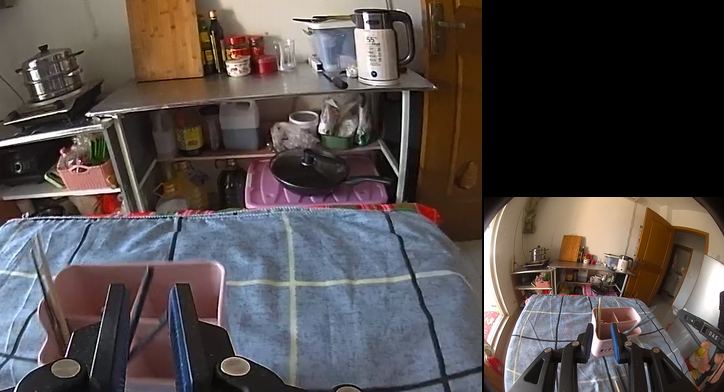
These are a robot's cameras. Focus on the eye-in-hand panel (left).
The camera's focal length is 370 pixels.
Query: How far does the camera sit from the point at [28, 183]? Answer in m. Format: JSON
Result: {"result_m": 1.44}
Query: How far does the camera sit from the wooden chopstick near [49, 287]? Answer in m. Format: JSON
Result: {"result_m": 0.28}
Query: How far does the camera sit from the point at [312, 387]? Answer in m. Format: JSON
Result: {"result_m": 0.33}
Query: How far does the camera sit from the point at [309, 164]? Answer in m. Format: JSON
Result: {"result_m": 1.37}
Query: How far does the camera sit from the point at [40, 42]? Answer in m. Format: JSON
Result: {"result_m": 1.49}
